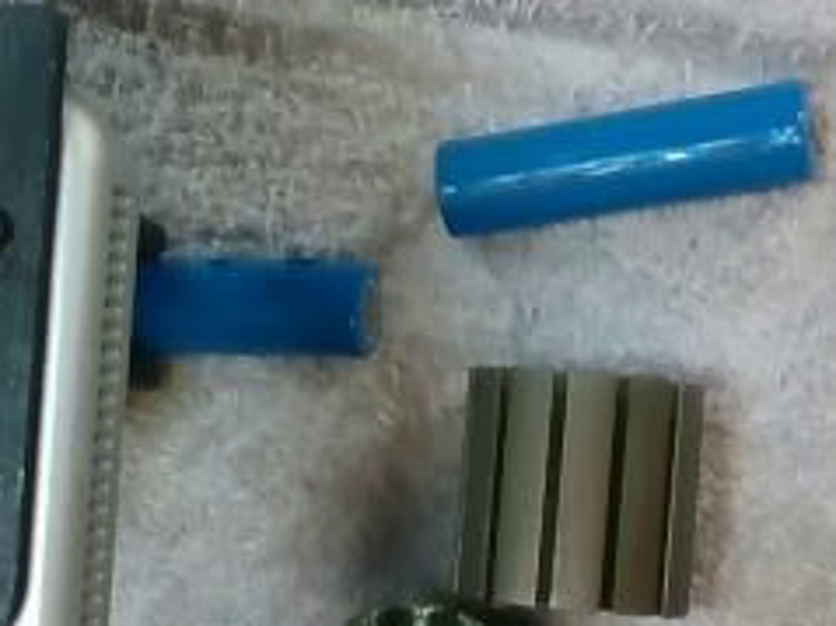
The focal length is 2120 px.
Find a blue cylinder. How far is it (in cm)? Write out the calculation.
Position in the image: (739, 141)
Edges: (437, 195), (812, 128)
Apparent span = √((812 − 437)² + (195 − 128)²) = 381 px
Actual span ≈ 6.5 cm
Depth = focal length × actual span ÷ apparent span = 2120 × 6.5 ÷ 381 = 36.2 cm
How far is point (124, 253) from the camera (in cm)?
28.6
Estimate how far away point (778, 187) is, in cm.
37.1
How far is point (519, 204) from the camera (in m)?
0.382
